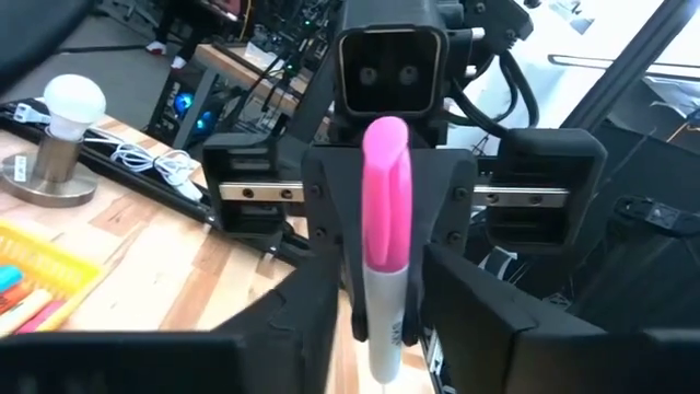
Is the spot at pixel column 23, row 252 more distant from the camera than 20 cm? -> Yes
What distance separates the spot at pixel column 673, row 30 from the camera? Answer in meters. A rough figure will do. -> 0.47
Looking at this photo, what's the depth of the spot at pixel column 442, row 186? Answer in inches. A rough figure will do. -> 6
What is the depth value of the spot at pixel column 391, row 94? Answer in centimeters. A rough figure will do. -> 17
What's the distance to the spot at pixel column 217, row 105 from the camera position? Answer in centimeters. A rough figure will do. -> 234
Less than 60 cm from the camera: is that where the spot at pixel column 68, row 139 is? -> Yes
